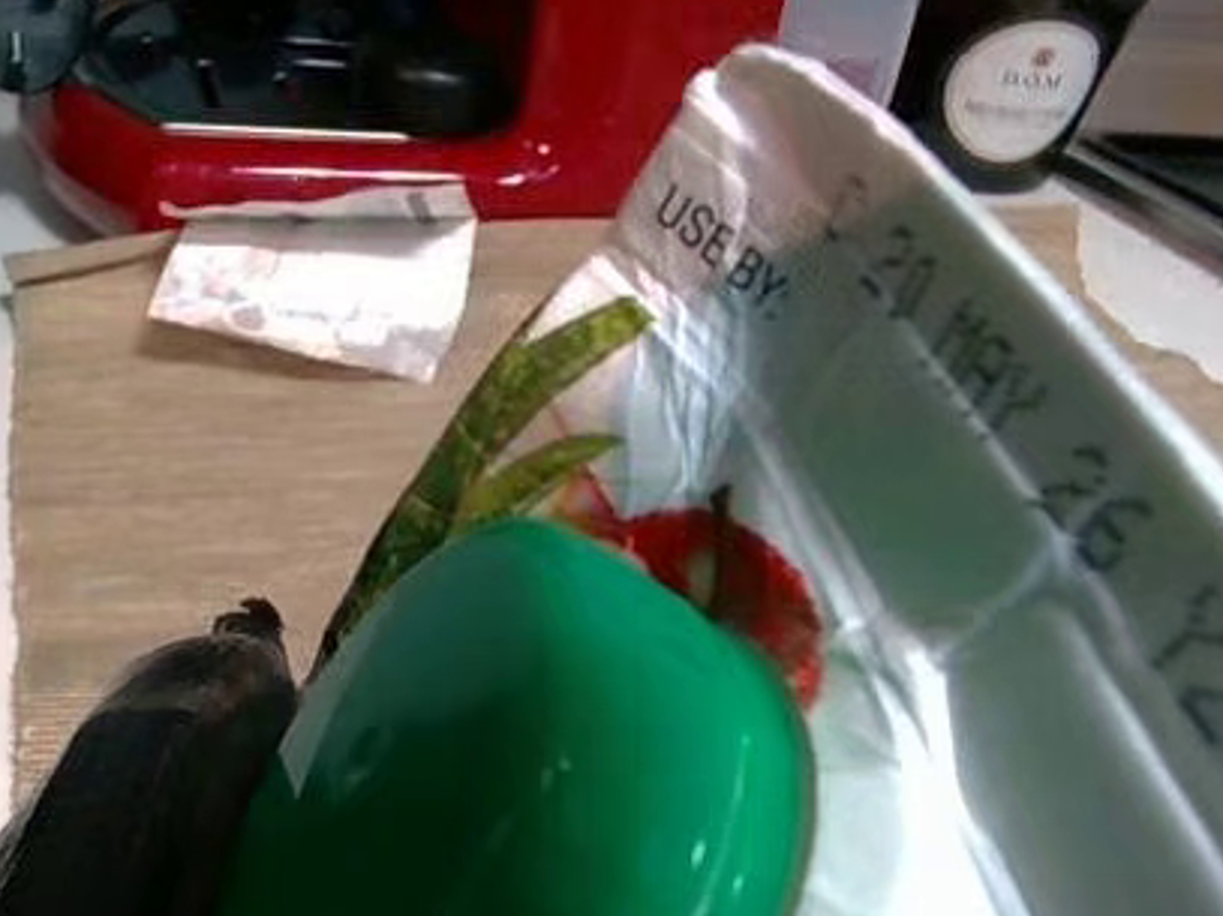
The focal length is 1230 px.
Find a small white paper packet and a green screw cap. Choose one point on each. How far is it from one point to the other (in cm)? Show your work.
Small white paper packet: at (317, 289), depth ≈ 29.7 cm
Green screw cap: at (515, 881), depth ≈ 5.9 cm
Gap in the image plane ≈ 8.4 cm
Depth gap = 29.7 − 5.9 = 23.8 cm
Distance = √(gap in the image plane² + depth gap²) = √(8.4² + 23.8²) = 25.2 cm
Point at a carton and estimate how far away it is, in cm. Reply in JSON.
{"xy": [893, 713], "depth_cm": 6.6}
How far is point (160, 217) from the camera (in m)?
0.31
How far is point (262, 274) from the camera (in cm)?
29.6
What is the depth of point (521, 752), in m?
0.06
